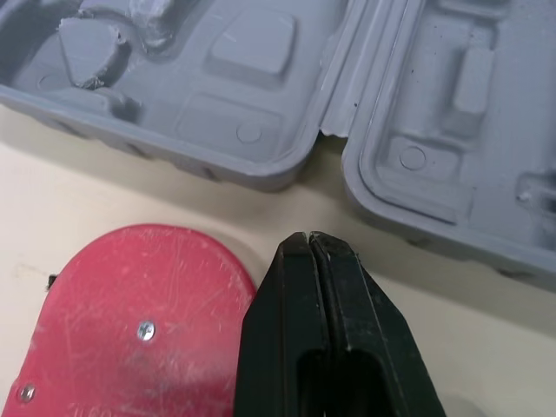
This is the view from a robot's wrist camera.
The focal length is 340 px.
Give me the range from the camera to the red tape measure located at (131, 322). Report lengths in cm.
roughly 8.4 cm
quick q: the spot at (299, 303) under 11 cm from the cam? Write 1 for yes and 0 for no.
1
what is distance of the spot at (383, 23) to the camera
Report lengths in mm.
roughly 110 mm
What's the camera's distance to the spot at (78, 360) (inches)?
roughly 3.2 in
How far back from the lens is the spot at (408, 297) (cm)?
roughly 9.7 cm
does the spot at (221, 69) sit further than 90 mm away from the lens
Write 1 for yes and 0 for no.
1
